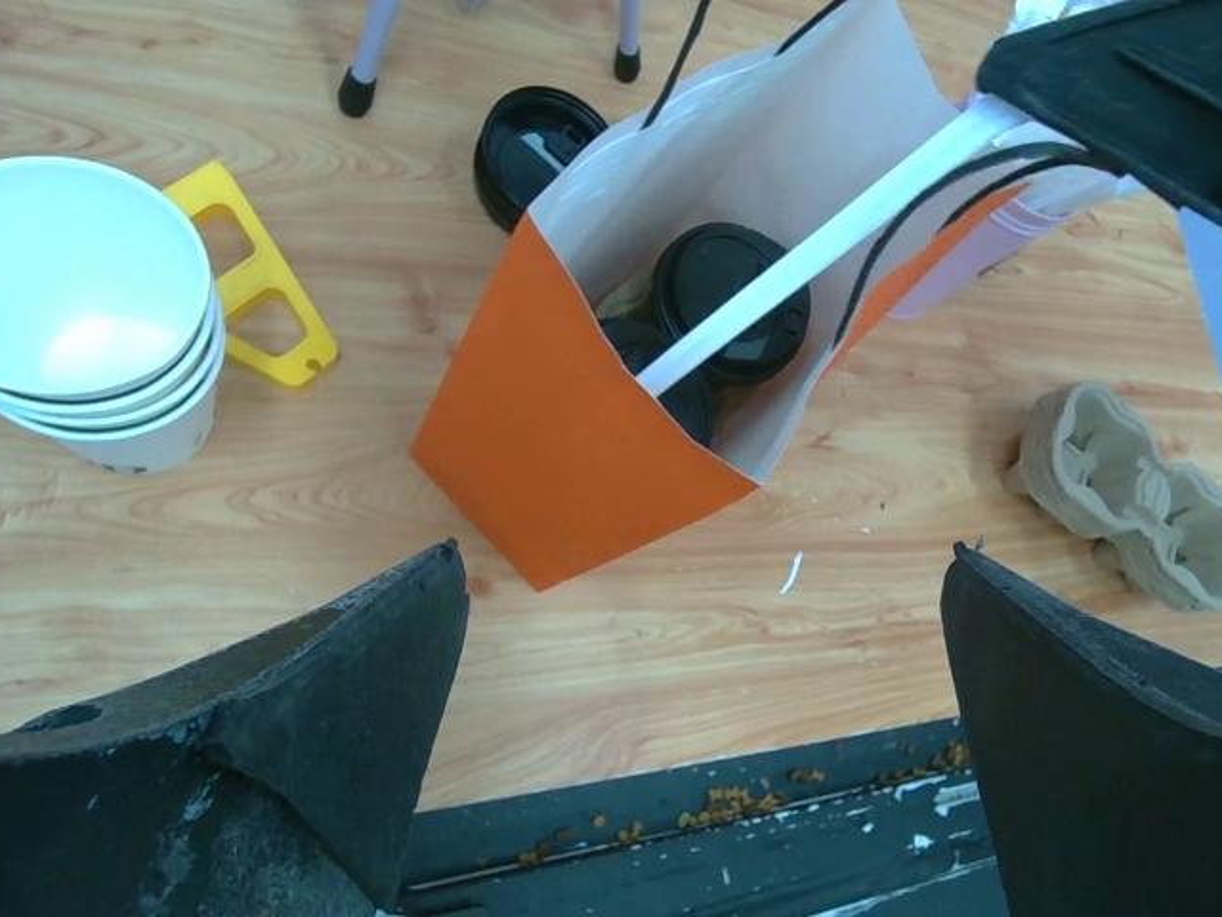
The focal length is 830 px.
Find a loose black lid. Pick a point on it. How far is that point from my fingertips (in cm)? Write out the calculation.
Where the fingertips would meet: pixel (703, 563), depth ≈ 14.9 cm
Loose black lid: pixel (526, 155), depth ≈ 51.8 cm
Forward = object depth - fingertip depth = 51.8 - 14.9 = 36.9 cm
Right of the fingertips ≈ -11.6 cm
Down from the fingertips ≈ -21.3 cm
Distance = sqrt(forward^2 + right^2 + down^2) = sqrt(36.9^2 + (-11.6)^2 + (-21.3)^2) = 44.2 cm
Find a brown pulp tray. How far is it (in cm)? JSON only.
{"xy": [1138, 497], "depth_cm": 62.9}
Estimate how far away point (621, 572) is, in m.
0.509
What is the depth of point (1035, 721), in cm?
10.7
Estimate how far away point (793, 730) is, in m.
0.532
